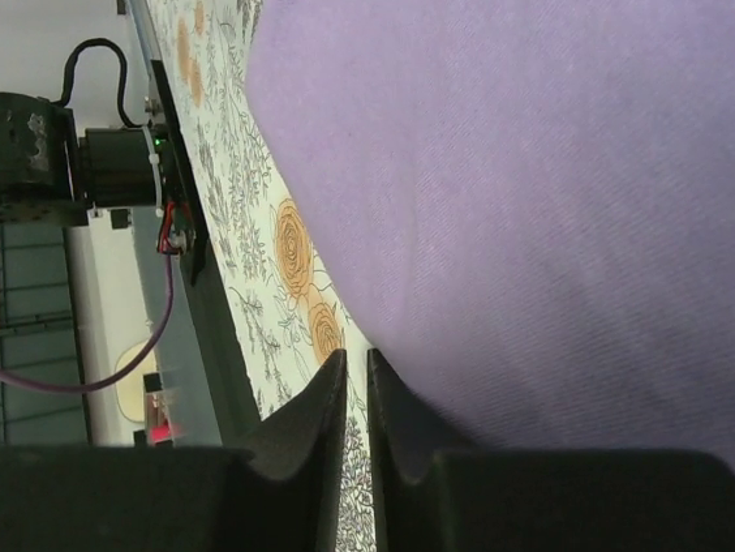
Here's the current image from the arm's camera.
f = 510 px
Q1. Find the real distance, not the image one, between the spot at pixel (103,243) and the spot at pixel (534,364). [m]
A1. about 2.744 m

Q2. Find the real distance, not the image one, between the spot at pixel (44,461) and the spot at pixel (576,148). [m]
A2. about 0.072 m

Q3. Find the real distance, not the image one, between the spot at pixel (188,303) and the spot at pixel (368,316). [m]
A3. about 0.350 m

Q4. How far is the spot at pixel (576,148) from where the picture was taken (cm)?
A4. about 7.4 cm

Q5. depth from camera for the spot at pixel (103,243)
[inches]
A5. about 97.8 in

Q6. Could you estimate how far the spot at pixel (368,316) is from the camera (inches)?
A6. about 5.3 in

